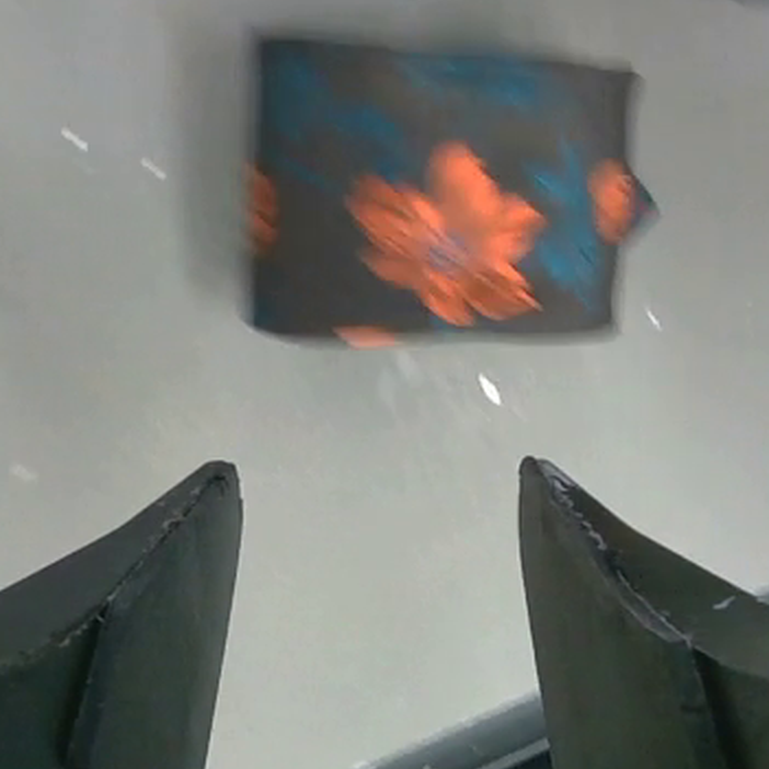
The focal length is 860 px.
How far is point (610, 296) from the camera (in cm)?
22.5
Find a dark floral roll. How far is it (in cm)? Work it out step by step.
Pixel: (454, 193)
Endpoints: (441, 331), (461, 56)
Span in the image = sqrt((461 - 441)^2 + (331 - 56)^2) = 276 px
Physical span: about 6.4 cm
Depth = focal length * physical span / span in the image = 860 * 6.4 / 276 = 19.9 cm
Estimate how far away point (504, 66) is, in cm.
20.5
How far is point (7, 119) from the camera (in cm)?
21.8
